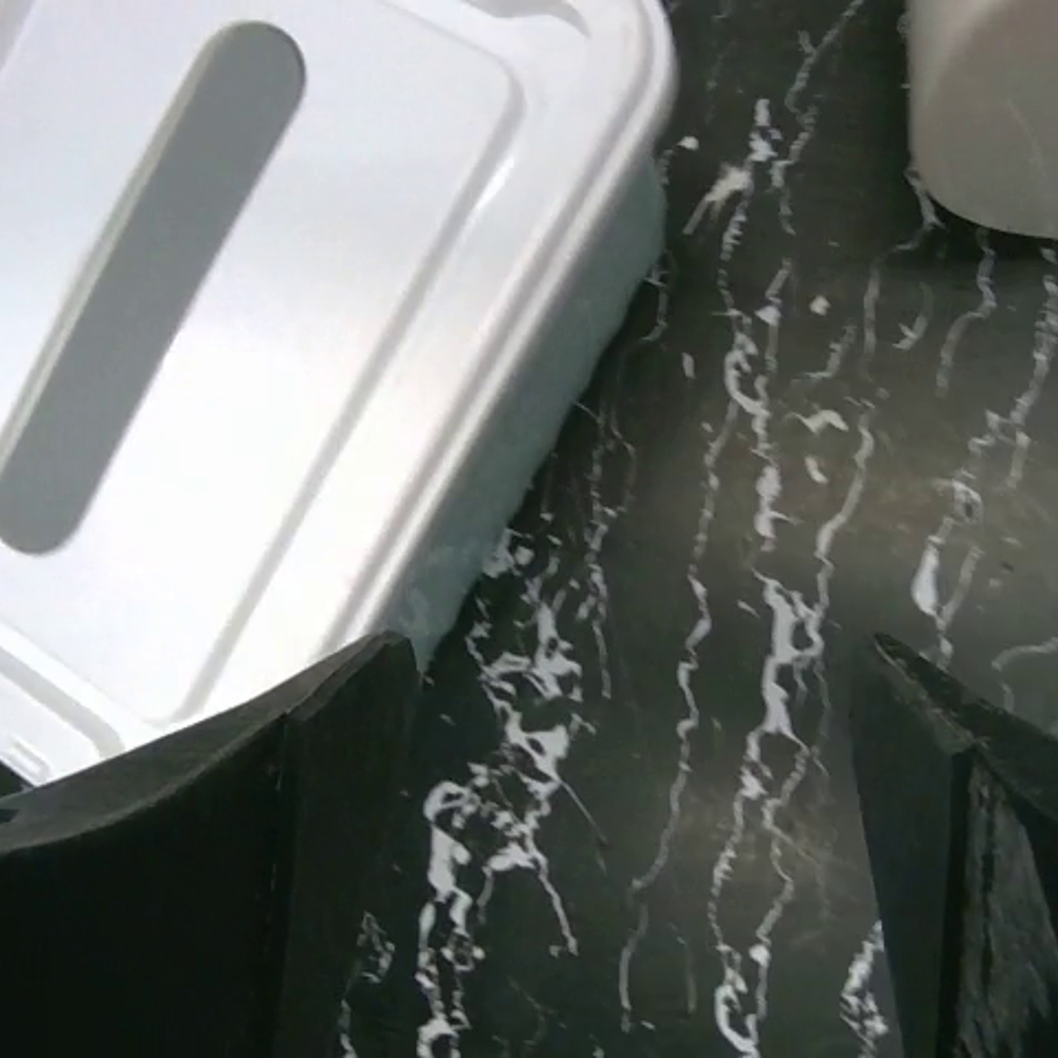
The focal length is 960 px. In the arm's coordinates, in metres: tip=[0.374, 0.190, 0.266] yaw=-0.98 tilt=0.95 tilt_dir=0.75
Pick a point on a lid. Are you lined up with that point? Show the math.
Lid: pixel (228, 214)
Where the gripper would land if lowered vertically: (776, 615)
Gap right in the picture ≈ -0.138 m
Gap up in the picture ≈ 0.116 m
Picture right, in the arm's axes = (cos(yaw), sin(yaw)) = (cos(-0.98), sin(-0.98)) = (0.557, -0.830)
Picture up, in the arm's axes = (-sin(yaw), cos(yaw)) = (0.830, 0.557)
Move = gap right × picture right + gap up × picture up = -0.138 × (0.557, -0.830) + 0.116 × (0.830, 0.557) = (0.019, 0.179) m
New position = tip + move = (0.374, 0.190) + (0.019, 0.179) = (0.393, 0.369) m
Length of the move = √(0.019² + 0.179²) = 0.180 m
Lined up (within 0.02 m)? 0.180 ≥ 0.02, so no
